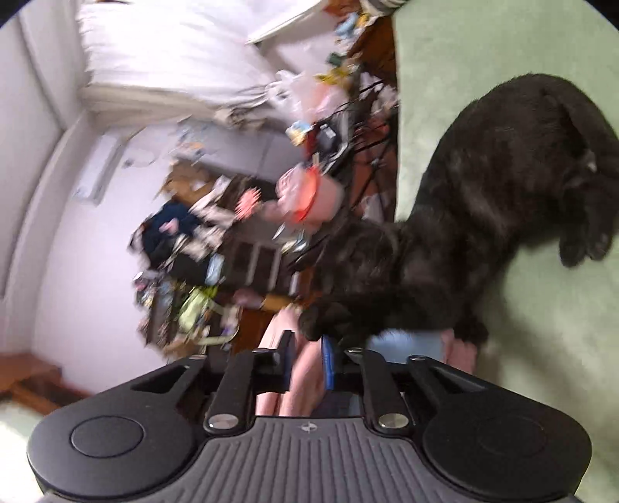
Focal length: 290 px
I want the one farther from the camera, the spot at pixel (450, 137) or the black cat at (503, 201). Probably the spot at pixel (450, 137).
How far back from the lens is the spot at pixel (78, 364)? Its depth is about 188 cm.
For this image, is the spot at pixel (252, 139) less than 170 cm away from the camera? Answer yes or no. No.
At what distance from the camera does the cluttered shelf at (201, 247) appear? 206 cm from the camera.
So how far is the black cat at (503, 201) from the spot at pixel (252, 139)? Just about 243 cm.
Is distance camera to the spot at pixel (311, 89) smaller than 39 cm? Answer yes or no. No.
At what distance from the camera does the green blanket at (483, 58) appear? It's roughly 32 cm from the lens.
